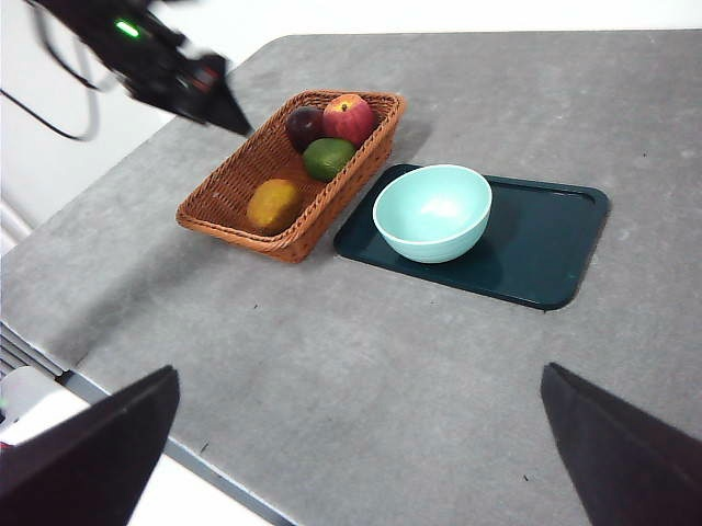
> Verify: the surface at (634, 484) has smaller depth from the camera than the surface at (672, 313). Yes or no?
Yes.
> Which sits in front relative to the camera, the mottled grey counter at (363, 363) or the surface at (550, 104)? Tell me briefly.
The mottled grey counter at (363, 363), I think.
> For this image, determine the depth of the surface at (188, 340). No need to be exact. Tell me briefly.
54cm from the camera.
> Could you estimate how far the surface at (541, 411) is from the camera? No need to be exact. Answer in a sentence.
Its depth is about 39cm.
